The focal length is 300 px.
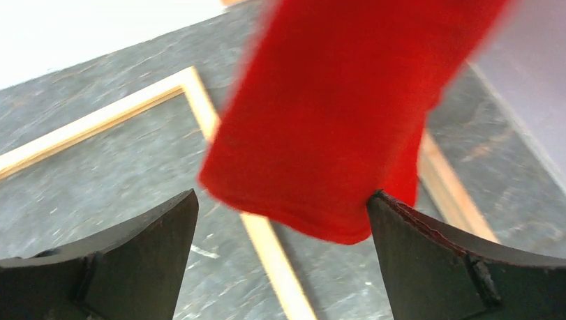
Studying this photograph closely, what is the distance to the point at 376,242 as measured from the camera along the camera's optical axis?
0.14 meters

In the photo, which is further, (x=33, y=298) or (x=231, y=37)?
(x=231, y=37)

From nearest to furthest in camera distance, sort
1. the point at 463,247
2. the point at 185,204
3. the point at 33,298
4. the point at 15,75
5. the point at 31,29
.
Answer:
the point at 33,298 < the point at 463,247 < the point at 185,204 < the point at 31,29 < the point at 15,75

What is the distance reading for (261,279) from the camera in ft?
0.96

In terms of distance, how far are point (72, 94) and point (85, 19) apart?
0.11m

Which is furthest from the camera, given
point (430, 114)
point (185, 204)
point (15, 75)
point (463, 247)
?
point (15, 75)

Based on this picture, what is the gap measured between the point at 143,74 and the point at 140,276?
388 mm

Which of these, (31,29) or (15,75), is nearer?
(31,29)

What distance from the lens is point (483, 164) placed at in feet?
1.03

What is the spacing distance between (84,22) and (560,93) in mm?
579

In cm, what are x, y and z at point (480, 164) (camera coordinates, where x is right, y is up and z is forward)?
(20.8, -0.4, 31.4)

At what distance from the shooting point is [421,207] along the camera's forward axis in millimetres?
302

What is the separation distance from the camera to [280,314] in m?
0.28

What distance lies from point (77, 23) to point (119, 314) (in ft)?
1.57

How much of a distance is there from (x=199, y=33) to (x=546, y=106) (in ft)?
1.42

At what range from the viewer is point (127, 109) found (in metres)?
0.38

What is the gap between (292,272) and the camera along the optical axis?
0.29m

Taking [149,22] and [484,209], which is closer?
[484,209]

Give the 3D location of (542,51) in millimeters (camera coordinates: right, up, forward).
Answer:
(254, 106, 293)

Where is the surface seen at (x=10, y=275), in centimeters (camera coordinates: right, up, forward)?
(-4.4, -1.9, 4.9)

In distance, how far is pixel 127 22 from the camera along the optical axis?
0.44m

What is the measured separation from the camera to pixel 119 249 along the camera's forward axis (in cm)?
8.0

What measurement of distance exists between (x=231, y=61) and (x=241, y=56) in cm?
1.6
